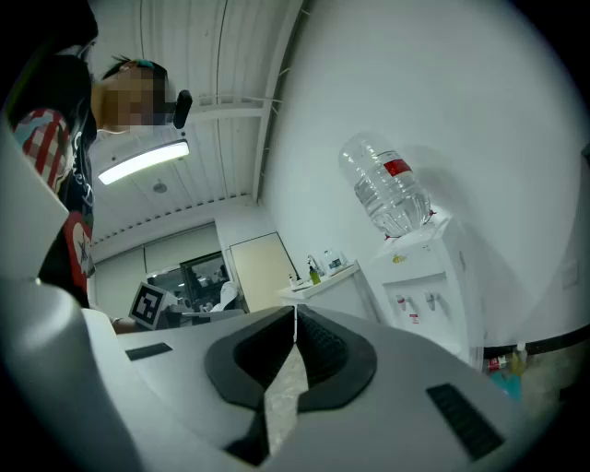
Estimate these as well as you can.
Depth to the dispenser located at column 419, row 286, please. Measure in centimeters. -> 37.3 cm.
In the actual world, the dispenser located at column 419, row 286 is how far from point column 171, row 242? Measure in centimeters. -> 341.5 cm.
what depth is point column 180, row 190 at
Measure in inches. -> 74.2 in.
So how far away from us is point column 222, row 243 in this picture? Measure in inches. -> 86.0 in.
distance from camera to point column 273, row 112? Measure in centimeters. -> 141.0 cm.
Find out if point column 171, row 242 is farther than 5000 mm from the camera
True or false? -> False.
